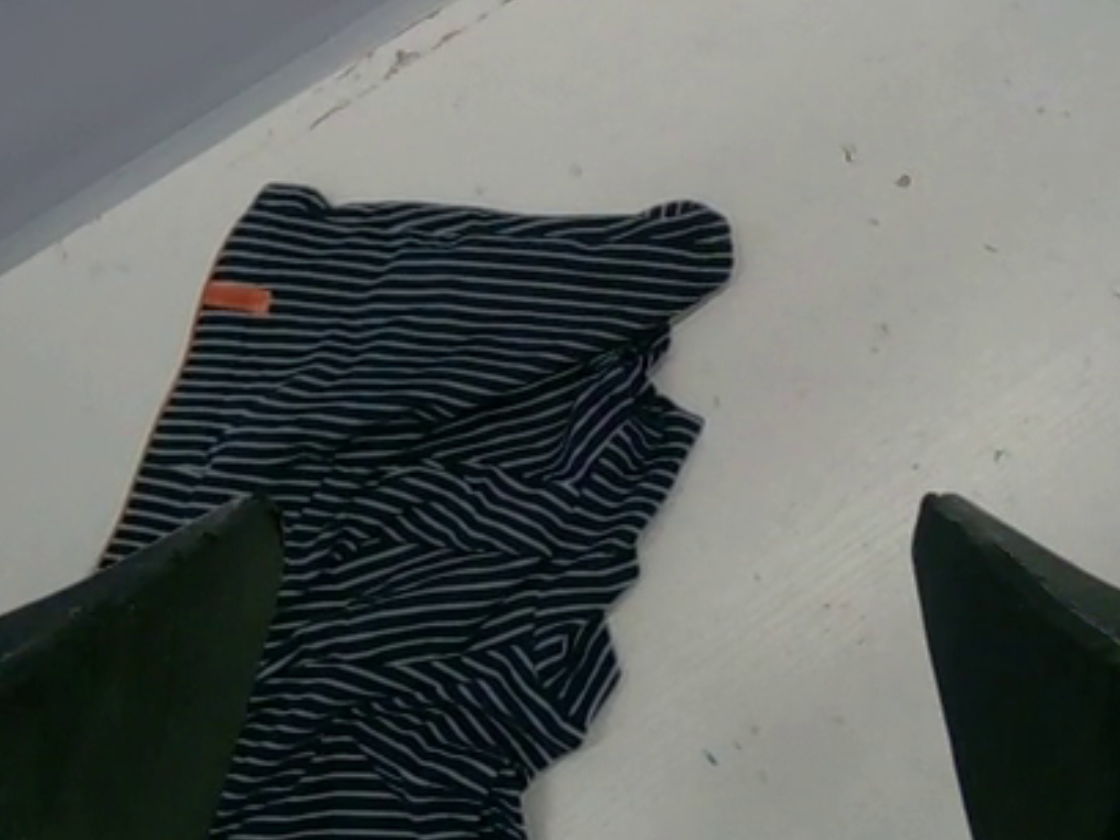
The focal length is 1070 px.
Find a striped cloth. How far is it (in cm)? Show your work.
Location: (443, 410)
Endpoints: (132, 486), (607, 640)
Apparent size = √((607 − 132)² + (640 − 486)²) = 499 px
Real size ≈ 20.5 cm
Depth = focal length × real size / apparent size = 1070 × 20.5 / 499 = 44.0 cm
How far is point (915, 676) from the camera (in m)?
0.391
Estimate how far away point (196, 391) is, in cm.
44.8
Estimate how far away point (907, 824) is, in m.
0.373
